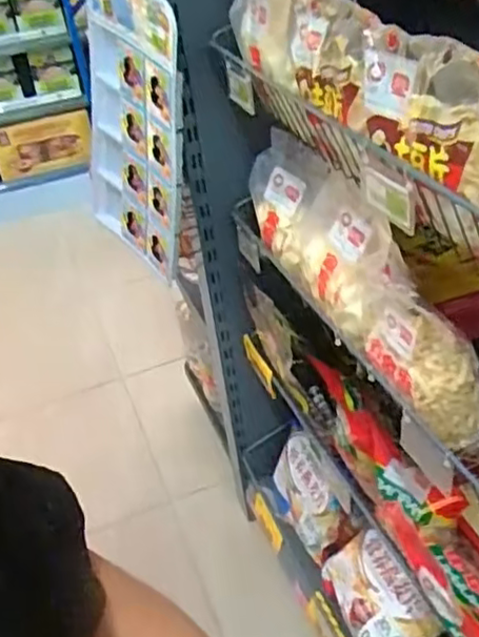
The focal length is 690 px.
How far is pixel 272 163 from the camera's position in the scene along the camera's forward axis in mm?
1236

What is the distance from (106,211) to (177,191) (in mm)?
317

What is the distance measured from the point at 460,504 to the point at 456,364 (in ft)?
0.736

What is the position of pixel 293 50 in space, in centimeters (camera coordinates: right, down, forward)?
(7.5, -37.1, 95.7)

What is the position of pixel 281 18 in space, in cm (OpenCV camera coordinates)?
(6.4, -45.6, 104.8)

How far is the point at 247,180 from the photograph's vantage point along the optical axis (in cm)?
133.1

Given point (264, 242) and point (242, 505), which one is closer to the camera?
point (264, 242)

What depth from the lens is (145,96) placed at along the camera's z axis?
4.393 ft

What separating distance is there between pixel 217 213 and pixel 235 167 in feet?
0.328

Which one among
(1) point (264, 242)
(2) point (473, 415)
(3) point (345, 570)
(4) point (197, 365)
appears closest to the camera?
(2) point (473, 415)

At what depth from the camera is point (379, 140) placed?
0.733 meters

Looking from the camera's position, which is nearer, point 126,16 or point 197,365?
point 126,16

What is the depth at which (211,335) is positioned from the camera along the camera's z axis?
1768mm

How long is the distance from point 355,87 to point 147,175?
694 millimetres

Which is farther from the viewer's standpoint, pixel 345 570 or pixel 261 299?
pixel 345 570

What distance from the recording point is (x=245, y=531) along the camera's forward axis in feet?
5.943

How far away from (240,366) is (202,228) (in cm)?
34.9

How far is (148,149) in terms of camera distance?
1393 mm

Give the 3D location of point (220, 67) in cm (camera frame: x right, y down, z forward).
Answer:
(-3.2, -42.7, 117.5)

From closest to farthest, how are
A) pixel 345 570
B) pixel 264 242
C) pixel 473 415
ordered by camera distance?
pixel 473 415, pixel 264 242, pixel 345 570

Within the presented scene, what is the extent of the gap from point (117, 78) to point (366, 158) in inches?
32.29

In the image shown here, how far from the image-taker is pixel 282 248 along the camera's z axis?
1.211 meters

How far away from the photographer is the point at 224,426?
197.2cm
